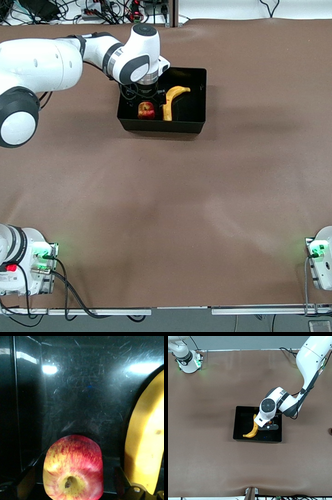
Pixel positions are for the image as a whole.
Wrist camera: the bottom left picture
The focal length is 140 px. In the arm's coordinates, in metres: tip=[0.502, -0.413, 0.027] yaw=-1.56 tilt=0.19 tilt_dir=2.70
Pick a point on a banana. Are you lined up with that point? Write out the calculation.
Banana: pixel (152, 432)
Spot straight below the gripper: (74, 474)
Error right in the image ≈ 0.081 m
Error up in the image ≈ 0.057 m
Image right, in the arm's axes = (cos(yaw), sin(yaw)) = (cos(-1.56), sin(-1.56)) = (0.011, -1.000)
Image up, in the arm's axes = (-sin(yaw), cos(yaw)) = (1.000, 0.011)
Move = error right × image right + error up × image up = 0.081 × (0.011, -1.000) + 0.057 × (1.000, 0.011) = (0.058, -0.080) m
Target = tip + move = (0.502, -0.413) + (0.058, -0.080) = (0.560, -0.493) m
Distance to move = √(0.058² + (-0.080)²) = 0.099 m
Lined up (within 0.02 m)? 0.099 ≥ 0.02, so no
